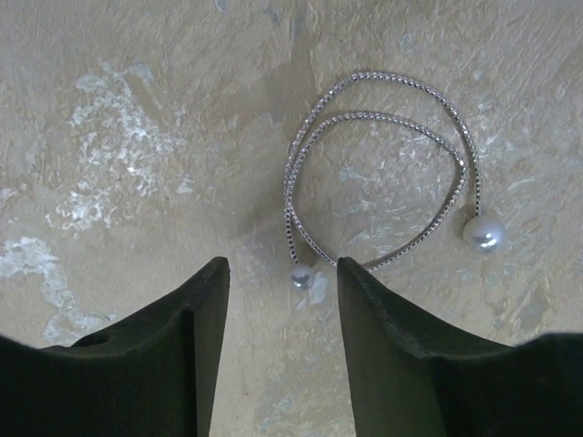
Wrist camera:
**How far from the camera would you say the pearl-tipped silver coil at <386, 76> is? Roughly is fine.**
138 millimeters.

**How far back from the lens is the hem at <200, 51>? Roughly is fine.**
Not visible.

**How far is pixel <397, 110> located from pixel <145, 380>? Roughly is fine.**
121 millimeters.

